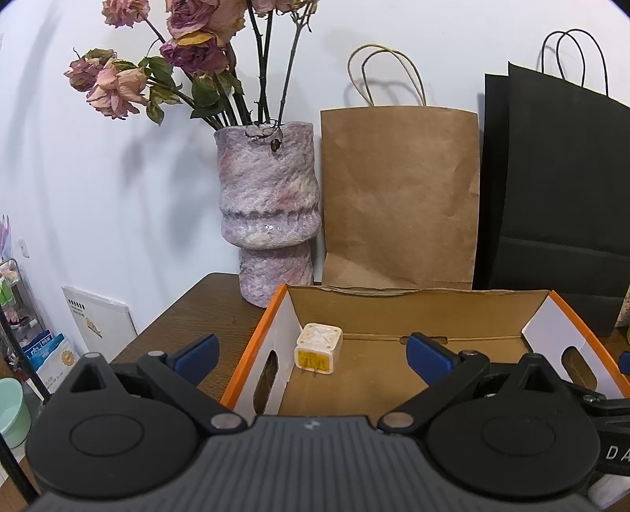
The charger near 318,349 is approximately 0.042 m in width.
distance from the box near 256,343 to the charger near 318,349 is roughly 0.072 m
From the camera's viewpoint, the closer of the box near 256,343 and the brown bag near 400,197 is the box.
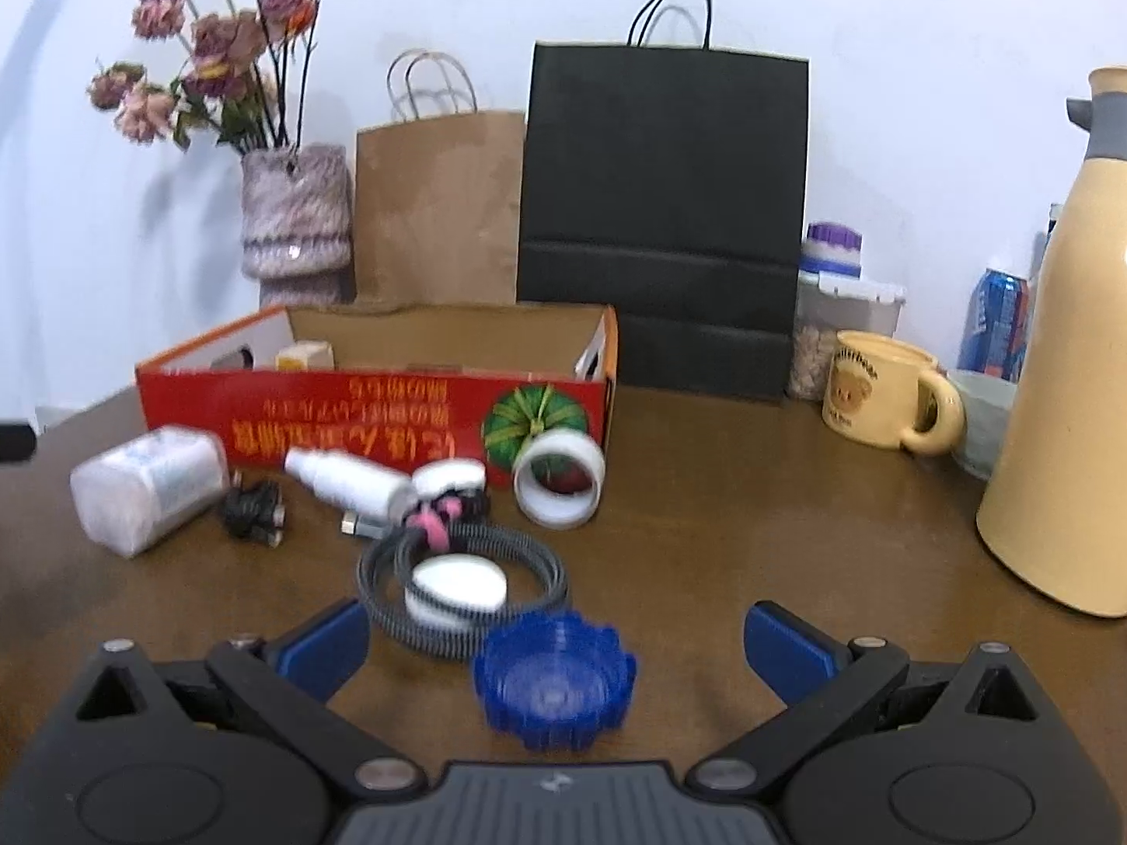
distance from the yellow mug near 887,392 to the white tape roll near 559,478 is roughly 0.285 m
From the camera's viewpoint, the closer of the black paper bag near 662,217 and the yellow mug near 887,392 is the yellow mug.
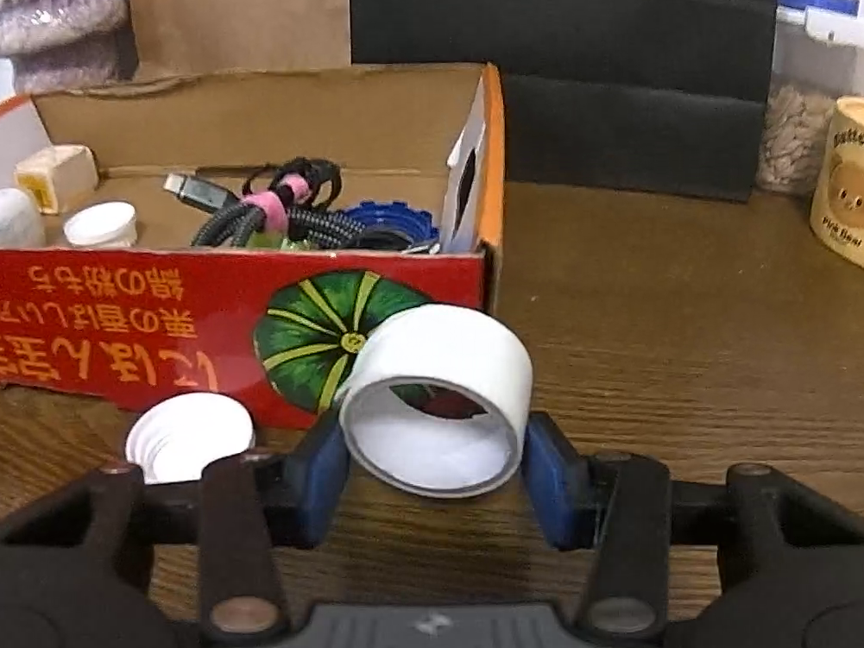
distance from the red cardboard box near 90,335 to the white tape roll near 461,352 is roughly 0.135 m
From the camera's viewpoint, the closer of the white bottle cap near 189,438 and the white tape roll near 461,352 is the white tape roll.
